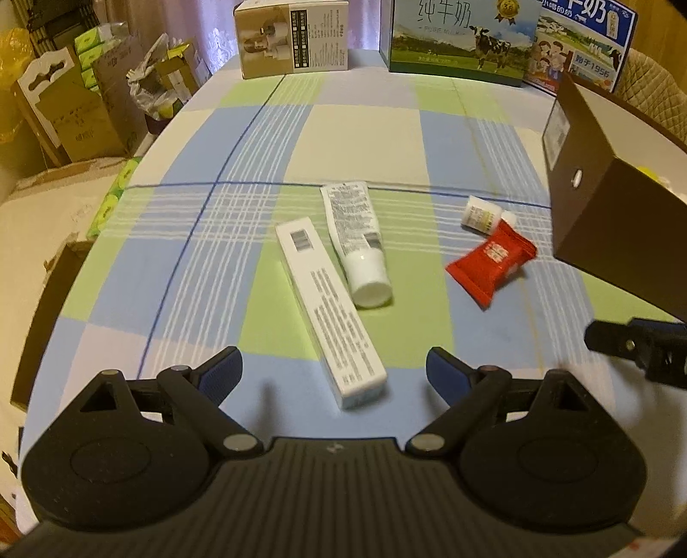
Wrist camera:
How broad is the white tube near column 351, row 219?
3.5 centimeters
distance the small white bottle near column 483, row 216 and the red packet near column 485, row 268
5.5 centimeters
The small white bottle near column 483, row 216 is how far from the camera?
25.2 centimeters
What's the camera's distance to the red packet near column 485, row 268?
22.3 centimeters
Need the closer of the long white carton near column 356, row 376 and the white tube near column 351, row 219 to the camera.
the long white carton
